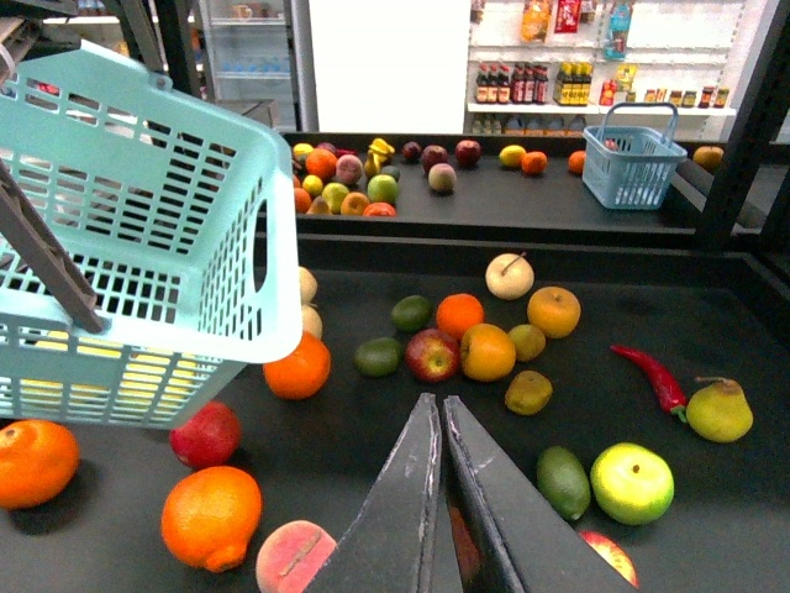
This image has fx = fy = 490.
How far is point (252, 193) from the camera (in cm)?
53.7
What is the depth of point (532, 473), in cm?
60.4
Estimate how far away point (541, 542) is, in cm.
6.2
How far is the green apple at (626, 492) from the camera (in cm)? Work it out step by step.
True span ≈ 8.4 cm
Edge pixels: (614, 517), (648, 450)
Apparent span = √((648 − 614)² + (517 − 450)²) = 75 px
Depth = focal length × true span / apparent span = 490 × 8.4 / 75 = 54.9 cm
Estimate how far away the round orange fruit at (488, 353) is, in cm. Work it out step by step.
True span ≈ 8.6 cm
Edge pixels: (488, 324), (488, 381)
Apparent span = 381 − 324 = 57 px
Depth = focal length × true span / apparent span = 490 × 8.6 / 57 = 73.9 cm
